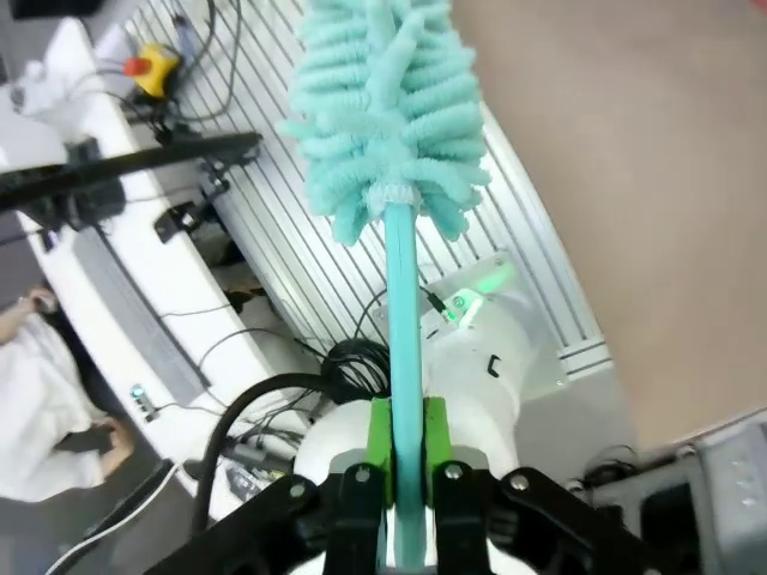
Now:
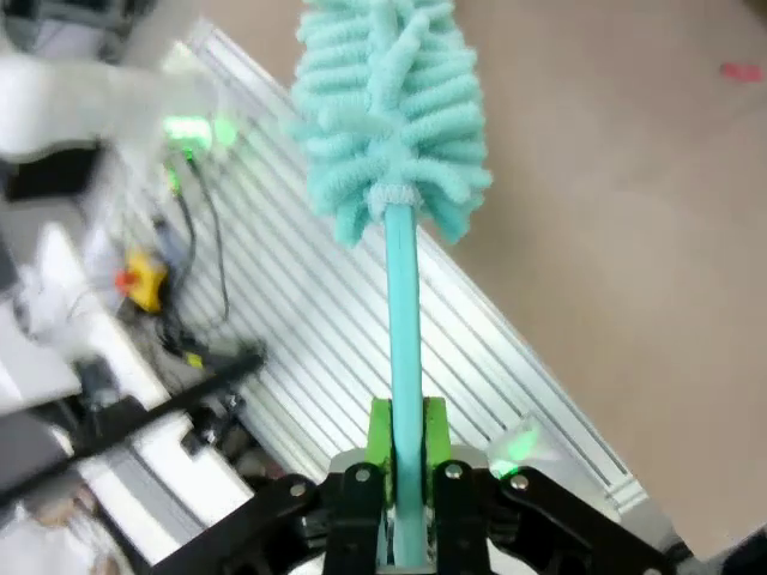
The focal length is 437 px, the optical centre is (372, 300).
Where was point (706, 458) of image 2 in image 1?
[670, 322]
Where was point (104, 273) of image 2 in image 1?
[114, 60]
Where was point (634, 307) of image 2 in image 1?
[629, 147]
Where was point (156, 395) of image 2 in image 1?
[141, 180]
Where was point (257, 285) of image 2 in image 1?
[265, 80]
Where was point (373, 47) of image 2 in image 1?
moved
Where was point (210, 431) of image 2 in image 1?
[187, 215]
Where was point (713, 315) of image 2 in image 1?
[701, 181]
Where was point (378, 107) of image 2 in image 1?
moved
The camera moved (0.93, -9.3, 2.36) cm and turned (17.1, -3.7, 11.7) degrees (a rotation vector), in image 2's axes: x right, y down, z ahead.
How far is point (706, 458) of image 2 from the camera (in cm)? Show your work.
Same point in image 1: (670, 322)
Lens distortion: too large to triangulate
Estimated depth ≈ 32.8 cm
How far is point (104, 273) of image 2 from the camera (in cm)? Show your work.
Same point in image 1: (114, 60)
Lens distortion: too large to triangulate
Estimated depth ≈ 78.6 cm
